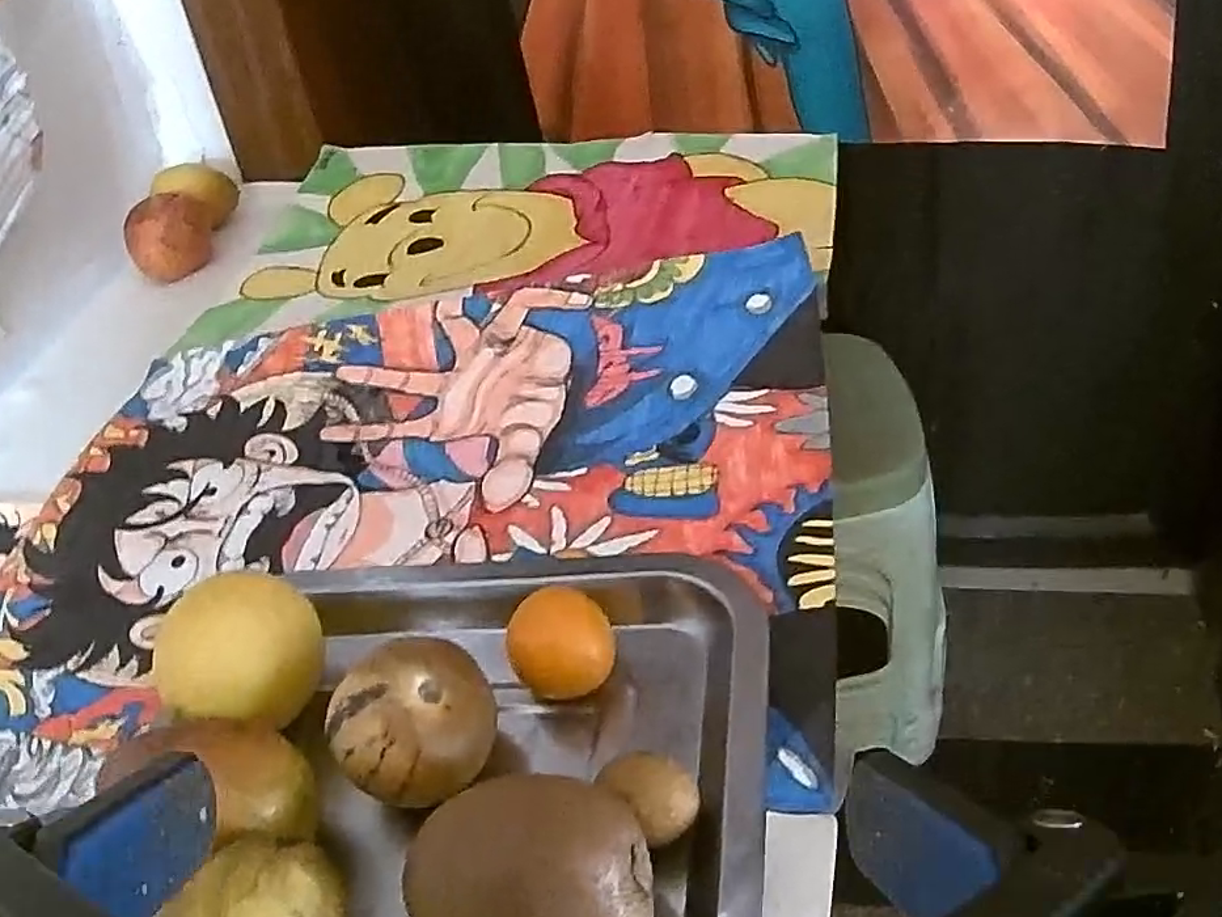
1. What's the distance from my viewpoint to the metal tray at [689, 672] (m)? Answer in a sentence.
From the viewpoint of this photo, the metal tray at [689, 672] is 0.296 meters away.
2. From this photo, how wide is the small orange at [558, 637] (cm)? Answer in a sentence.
A gripper closing on the small orange at [558, 637] needs an opening of about 3.5 centimeters.
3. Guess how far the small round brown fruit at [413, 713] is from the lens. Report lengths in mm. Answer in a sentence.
The small round brown fruit at [413, 713] is at a depth of 264 millimeters.
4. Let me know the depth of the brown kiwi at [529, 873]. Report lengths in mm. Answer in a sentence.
In camera coordinates, the brown kiwi at [529, 873] has a depth of 215 millimeters.
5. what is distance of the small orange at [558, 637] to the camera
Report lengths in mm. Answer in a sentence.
The small orange at [558, 637] is at a depth of 288 millimeters.
